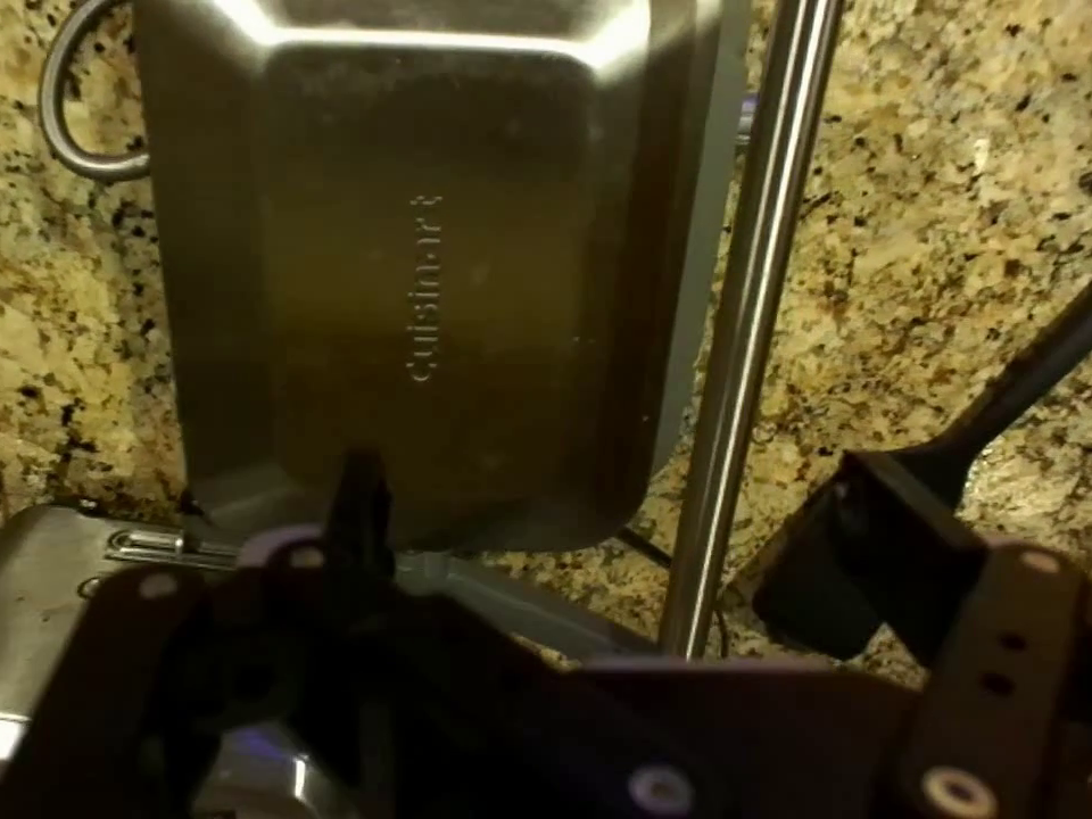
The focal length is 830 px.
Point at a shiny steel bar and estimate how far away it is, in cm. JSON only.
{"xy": [720, 476], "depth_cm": 31.0}
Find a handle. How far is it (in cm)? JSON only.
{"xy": [99, 166], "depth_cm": 35.2}
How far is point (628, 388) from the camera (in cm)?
36.8
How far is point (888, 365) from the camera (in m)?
0.505
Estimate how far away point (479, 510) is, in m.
0.386
